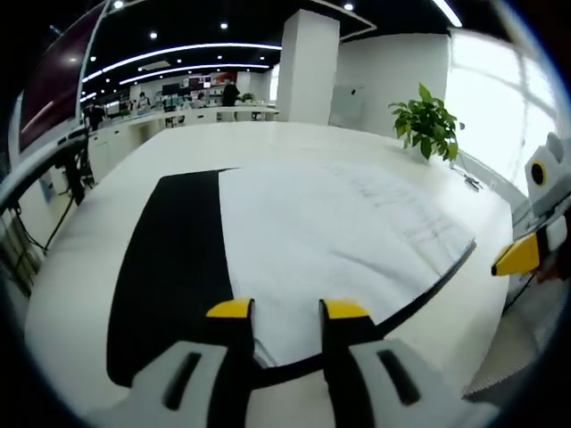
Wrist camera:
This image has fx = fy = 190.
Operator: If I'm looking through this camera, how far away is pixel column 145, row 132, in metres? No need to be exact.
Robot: 2.08 metres from the camera.
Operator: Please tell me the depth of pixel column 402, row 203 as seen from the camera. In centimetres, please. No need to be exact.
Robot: About 26 centimetres.
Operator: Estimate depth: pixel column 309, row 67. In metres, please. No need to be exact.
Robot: 2.17 metres, roughly.
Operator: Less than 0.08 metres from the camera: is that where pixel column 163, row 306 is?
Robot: No.
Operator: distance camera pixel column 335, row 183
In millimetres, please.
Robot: Roughly 294 millimetres.
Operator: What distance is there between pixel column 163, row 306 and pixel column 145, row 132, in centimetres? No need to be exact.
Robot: About 317 centimetres.
